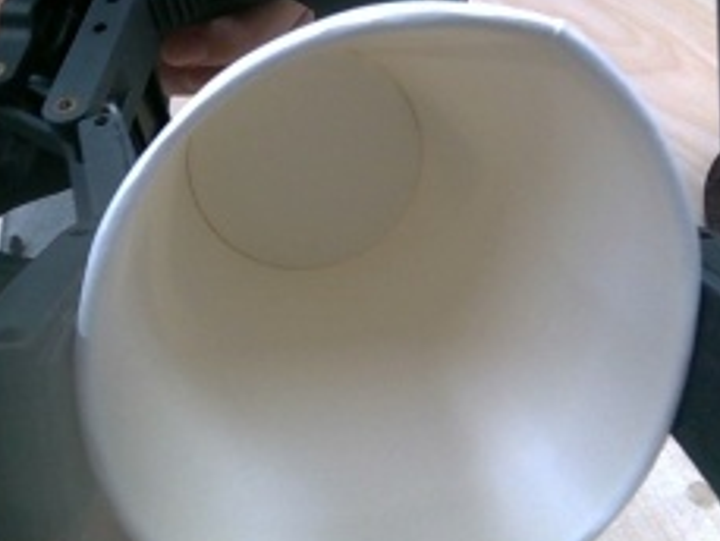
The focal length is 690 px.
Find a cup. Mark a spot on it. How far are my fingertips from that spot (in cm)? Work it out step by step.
Where the fingertips would meet: pixel (373, 250), depth ≈ 11.2 cm
Cup: pixel (363, 306), depth ≈ 13.1 cm
Forward = object depth - fingertip depth = 13.1 - 11.2 = 1.9 cm
Right of the fingertips ≈ 0.0 cm
Down from the fingertips ≈ 1.2 cm
Straight-line distance = √(forward² + right² + down²) = √(1.9² + 0.0² + 1.2²) = 2.2 cm
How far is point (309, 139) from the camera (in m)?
0.133
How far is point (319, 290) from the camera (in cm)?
13.9
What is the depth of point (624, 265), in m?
0.085
